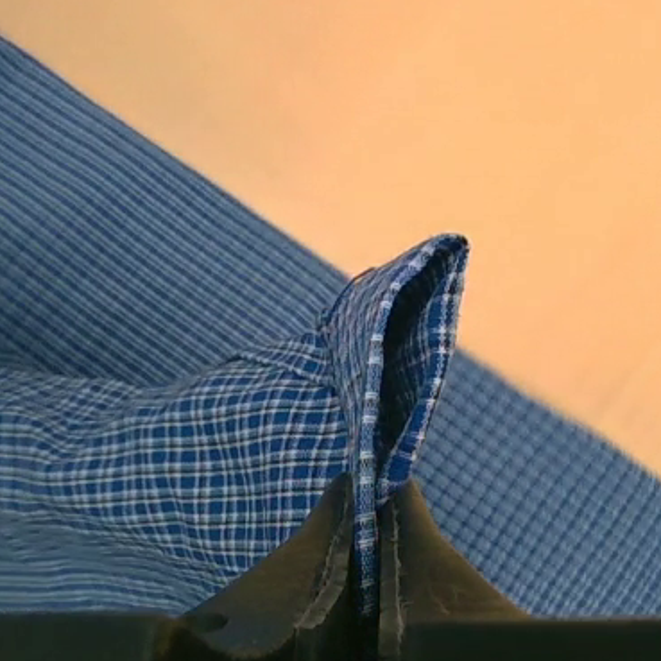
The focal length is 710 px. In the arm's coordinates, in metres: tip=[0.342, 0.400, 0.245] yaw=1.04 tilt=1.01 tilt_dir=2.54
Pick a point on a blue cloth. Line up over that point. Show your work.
Blue cloth: at (25, 337)
Going straight down, the gripper lands at: (347, 491)
Gap right in the picture ≈ -0.154 m
Gap up in the picture ≈ 0.074 m
Picture right, in the arm's axes = (cos(yaw), sin(yaw)) = (cos(1.04), sin(1.04)) = (0.506, 0.862)
Picture up, in the arm's axes = (-sin(yaw), cos(yaw)) = (-0.862, 0.506)
Move = gap right × picture right + gap up × picture up = -0.154 × (0.506, 0.862) + 0.074 × (-0.862, 0.506) = (-0.142, -0.095) m
Target = tip + move = (0.342, 0.400) + (-0.142, -0.095) = (0.200, 0.305) m
Length of the move = √((-0.142)² + (-0.095)²) = 0.171 m
Lined up before moving (within 0.02 m)? 0.171 ≥ 0.02, so no
